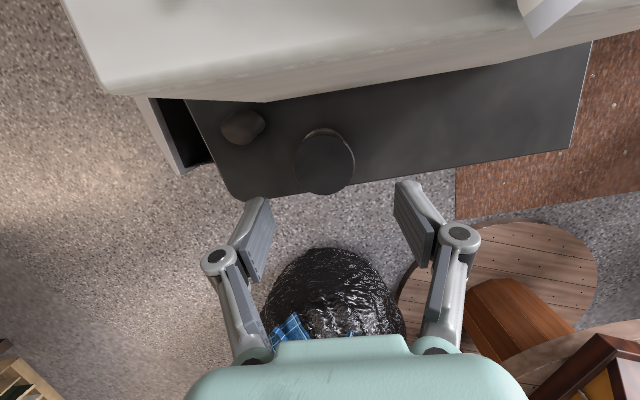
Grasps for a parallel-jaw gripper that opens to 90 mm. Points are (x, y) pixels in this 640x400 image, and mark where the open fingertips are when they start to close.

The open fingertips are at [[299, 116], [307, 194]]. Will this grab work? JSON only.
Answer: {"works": true}

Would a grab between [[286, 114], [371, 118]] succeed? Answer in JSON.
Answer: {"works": false, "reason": "slips"}

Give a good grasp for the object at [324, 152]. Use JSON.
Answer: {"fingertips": [[284, 156], [364, 157]]}

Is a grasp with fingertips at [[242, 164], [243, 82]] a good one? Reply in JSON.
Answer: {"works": true}

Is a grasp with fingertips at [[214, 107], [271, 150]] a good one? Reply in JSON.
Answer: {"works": true}

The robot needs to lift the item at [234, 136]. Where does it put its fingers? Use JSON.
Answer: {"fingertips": [[226, 102], [264, 147]]}

